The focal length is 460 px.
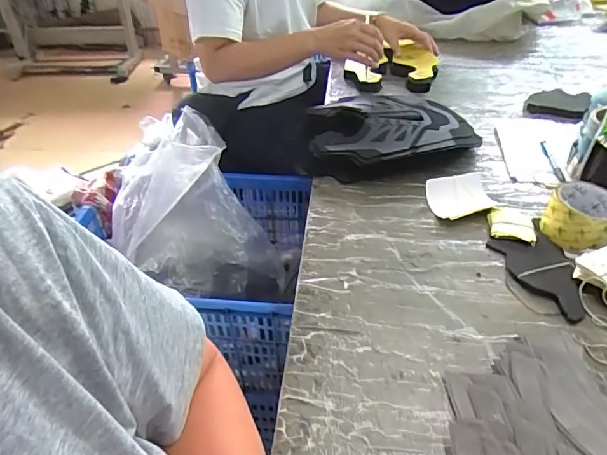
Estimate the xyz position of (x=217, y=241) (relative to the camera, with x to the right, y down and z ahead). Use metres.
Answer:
(-0.190, 0.030, 1.005)

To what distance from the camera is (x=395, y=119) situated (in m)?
0.795

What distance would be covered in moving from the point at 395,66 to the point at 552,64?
378 millimetres

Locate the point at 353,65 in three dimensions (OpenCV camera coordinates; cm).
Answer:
(11.1, -36.3, 102.4)

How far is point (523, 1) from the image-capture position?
3.739 ft

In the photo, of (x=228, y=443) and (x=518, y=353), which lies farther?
(x=518, y=353)

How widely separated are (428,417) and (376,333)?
0.355 ft

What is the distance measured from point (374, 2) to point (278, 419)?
49.81 inches

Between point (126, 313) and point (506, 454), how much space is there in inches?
13.27

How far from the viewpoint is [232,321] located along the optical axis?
836mm

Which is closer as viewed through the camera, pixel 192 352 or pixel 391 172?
pixel 192 352

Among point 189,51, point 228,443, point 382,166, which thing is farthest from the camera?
point 189,51

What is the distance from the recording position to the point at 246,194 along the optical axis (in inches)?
44.82

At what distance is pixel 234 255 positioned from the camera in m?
0.962

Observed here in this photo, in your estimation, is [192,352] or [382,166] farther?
[382,166]

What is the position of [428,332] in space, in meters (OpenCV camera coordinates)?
(0.143, 0.120, 0.520)

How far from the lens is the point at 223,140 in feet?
3.493

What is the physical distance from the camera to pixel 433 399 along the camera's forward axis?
45.8cm

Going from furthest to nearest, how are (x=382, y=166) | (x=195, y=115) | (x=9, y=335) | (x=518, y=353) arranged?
(x=195, y=115) → (x=382, y=166) → (x=518, y=353) → (x=9, y=335)

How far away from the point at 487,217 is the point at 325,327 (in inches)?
11.99

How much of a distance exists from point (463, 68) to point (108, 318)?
1.050 metres

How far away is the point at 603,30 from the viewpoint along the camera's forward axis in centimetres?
126.0

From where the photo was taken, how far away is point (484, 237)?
639 millimetres
